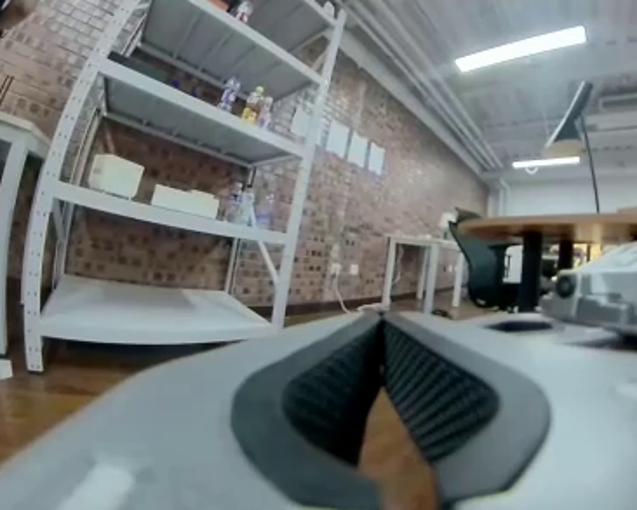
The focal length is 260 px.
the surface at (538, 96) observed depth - 219 centimeters
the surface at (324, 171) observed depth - 192 centimeters
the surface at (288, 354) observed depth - 9 centimeters
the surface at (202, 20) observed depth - 79 centimeters
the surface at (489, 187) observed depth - 424 centimeters
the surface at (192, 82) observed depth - 123 centimeters
